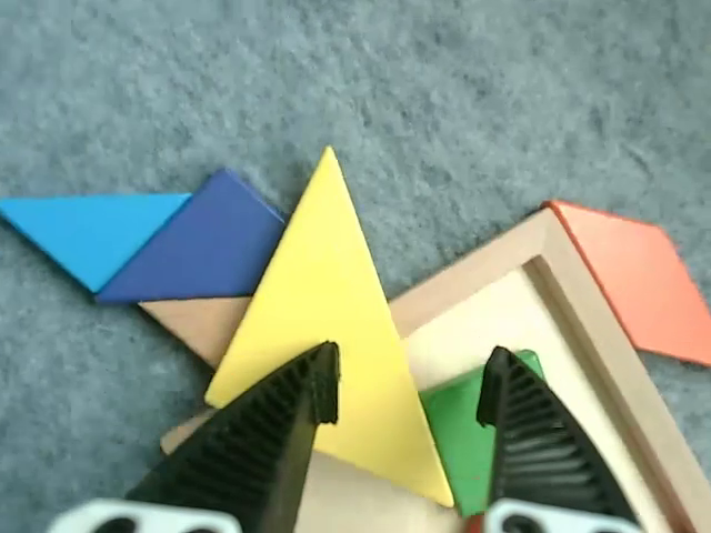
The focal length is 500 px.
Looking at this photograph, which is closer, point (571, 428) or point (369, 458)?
point (571, 428)

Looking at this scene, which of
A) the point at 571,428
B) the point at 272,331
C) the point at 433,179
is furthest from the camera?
the point at 433,179

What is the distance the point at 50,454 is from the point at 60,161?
7.6 centimetres

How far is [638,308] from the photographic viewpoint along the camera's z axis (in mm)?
141

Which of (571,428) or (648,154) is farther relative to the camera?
(648,154)

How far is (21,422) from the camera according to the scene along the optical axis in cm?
12.9

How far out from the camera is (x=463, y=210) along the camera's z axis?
0.144 metres

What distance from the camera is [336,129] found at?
13.9 centimetres

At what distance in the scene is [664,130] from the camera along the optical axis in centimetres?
15.1

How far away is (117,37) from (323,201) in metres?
0.072

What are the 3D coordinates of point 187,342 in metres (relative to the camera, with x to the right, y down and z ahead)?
(-0.045, 0.019, 0.126)

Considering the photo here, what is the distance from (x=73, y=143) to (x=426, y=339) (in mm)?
107

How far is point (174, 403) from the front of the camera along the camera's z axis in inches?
5.28

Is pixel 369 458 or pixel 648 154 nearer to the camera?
pixel 369 458

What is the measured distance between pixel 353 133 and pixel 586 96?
7.0cm

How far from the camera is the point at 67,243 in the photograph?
12.2cm

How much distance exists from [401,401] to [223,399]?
0.140 feet

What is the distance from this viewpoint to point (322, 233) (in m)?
0.121

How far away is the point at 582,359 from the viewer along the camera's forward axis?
0.145m

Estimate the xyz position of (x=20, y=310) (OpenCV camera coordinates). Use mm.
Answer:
(-89, 11, 129)

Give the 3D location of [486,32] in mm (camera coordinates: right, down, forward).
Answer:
(34, -67, 144)

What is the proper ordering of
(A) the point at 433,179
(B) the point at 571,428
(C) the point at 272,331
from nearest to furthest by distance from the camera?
(B) the point at 571,428 → (C) the point at 272,331 → (A) the point at 433,179

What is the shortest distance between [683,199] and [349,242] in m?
0.105
